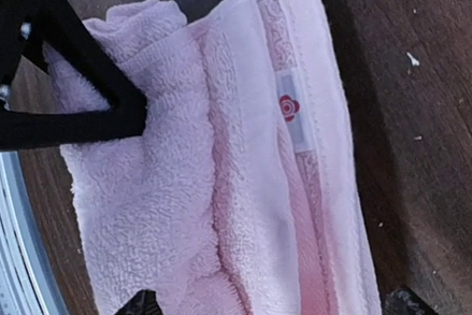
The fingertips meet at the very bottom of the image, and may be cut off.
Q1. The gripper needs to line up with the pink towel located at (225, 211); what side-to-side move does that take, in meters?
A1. I need to move sideways to line up with the pink towel located at (225, 211), and the move is 0.017 meters left.

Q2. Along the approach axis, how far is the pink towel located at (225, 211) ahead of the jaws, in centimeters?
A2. The gripper's remaining advance to be level with the pink towel located at (225, 211) is 4.2 centimeters.

